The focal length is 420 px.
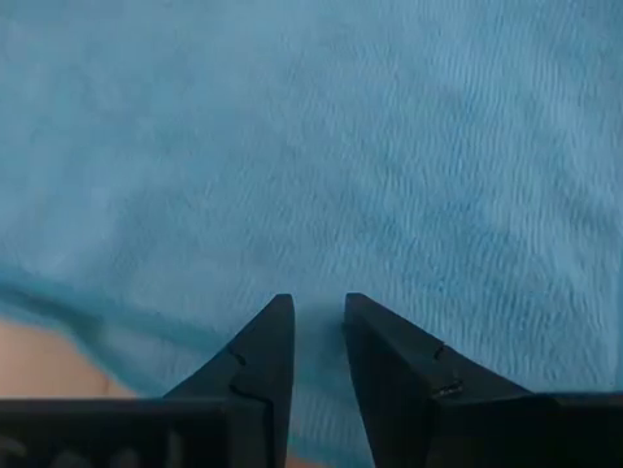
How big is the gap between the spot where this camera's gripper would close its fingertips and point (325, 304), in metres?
0.013

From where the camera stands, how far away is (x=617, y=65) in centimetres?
15.0

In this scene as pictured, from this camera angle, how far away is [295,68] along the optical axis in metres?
0.142

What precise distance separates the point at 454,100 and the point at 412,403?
4.29 inches

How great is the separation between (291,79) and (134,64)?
0.054 meters

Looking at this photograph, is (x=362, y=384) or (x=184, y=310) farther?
(x=184, y=310)

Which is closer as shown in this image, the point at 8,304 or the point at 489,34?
the point at 8,304

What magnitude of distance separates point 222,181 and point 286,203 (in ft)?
0.069

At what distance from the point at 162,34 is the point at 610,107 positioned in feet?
0.499

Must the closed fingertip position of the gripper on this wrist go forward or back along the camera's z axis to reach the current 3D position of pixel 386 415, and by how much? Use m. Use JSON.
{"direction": "back", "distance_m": 0.034}

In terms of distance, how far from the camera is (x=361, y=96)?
5.54 inches

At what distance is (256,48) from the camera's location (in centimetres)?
14.3

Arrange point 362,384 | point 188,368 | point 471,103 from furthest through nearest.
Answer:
point 471,103 → point 188,368 → point 362,384

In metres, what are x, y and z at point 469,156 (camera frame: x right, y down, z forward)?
(0.049, -0.024, 0.137)

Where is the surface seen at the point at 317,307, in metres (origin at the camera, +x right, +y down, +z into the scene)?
(0.001, 0.021, 0.122)

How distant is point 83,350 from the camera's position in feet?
0.379

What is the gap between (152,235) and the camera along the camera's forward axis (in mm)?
124

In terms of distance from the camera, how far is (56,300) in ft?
0.385

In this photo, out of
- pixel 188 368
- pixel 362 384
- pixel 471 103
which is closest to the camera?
pixel 362 384

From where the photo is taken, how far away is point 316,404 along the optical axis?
11.5 cm

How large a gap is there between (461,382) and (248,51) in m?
0.124

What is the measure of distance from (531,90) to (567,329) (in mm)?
77

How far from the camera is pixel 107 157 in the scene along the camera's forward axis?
5.10 inches

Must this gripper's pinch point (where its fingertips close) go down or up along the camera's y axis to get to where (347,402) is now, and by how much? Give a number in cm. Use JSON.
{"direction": "down", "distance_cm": 2.7}

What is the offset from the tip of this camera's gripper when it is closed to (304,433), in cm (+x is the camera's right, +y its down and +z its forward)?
(-0.4, 3.5, 0.4)

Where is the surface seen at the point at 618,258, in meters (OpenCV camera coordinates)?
(0.090, 0.007, 0.131)
